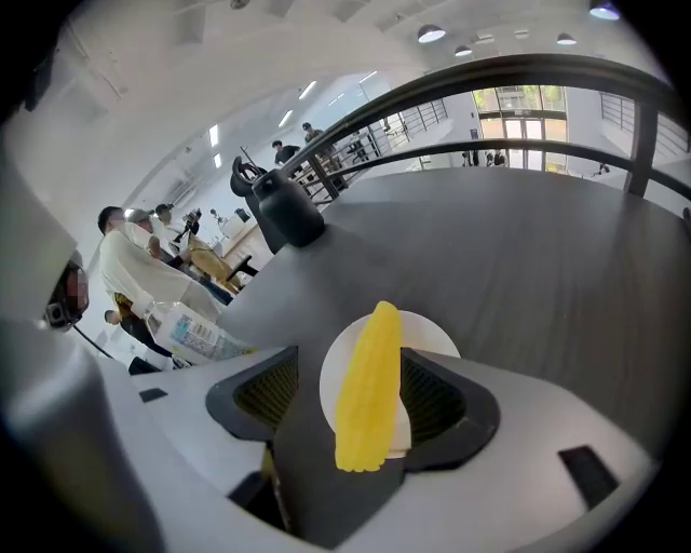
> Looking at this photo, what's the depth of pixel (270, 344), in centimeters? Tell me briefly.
The camera is separated from pixel (270, 344) by 26.8 cm.
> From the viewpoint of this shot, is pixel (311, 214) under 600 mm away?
Yes.
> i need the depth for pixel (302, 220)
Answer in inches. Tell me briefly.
The distance between the lens and pixel (302, 220) is 16.1 in.
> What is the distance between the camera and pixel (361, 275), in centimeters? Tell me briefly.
The camera sees pixel (361, 275) at a depth of 25.7 cm.
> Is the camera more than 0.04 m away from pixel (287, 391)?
Yes.
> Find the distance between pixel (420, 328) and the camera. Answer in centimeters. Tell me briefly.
In camera coordinates, pixel (420, 328) has a depth of 15.3 cm.
